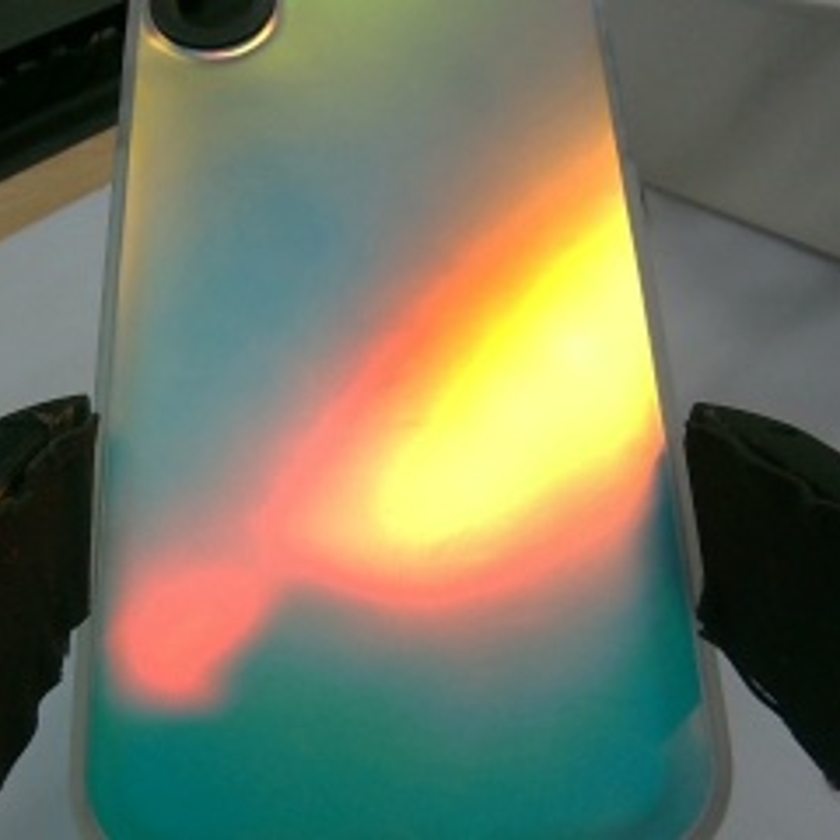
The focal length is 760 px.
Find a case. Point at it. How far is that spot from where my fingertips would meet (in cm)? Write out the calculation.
Where the fingertips would meet: pixel (384, 464), depth ≈ 11.2 cm
Case: pixel (397, 439), depth ≈ 8.5 cm
Ahead = object depth - fingertip depth = 8.5 - 11.2 = -2.7 cm
Right of the fingertips ≈ -0.1 cm
Down from the fingertips ≈ -0.4 cm
Straight-line distance = sqrt(ahead^2 + right^2 + down^2) = sqrt((-2.7)^2 + (-0.1)^2 + (-0.4)^2) = 2.7 cm
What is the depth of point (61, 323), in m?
0.34
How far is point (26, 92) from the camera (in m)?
1.96
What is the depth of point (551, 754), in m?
0.08
